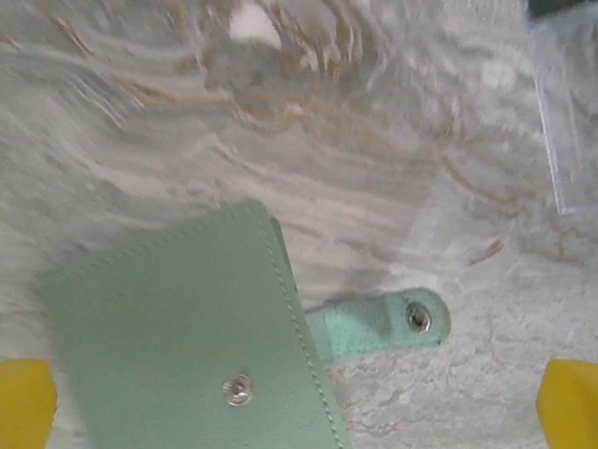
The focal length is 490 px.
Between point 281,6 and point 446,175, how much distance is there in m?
0.105

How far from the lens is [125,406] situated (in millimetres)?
151

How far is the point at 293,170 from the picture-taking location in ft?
0.634

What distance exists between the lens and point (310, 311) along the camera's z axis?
7.58 inches

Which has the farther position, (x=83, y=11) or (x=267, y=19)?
(x=267, y=19)

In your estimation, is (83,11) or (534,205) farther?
(534,205)

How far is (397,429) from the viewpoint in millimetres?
205

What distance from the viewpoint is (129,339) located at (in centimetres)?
15.3

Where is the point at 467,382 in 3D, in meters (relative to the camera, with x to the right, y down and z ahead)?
(0.076, 0.071, 0.223)

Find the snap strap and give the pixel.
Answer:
(382, 326)

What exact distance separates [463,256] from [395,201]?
0.147 ft

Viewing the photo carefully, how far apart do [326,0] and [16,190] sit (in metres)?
0.144

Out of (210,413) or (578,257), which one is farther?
(578,257)

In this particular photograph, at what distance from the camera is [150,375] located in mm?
154

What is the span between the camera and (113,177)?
6.44 inches

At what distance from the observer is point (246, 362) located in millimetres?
159

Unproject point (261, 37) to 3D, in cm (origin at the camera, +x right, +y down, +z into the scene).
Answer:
(-1.5, -7.5, 19.1)

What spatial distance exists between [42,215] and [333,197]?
10.7cm
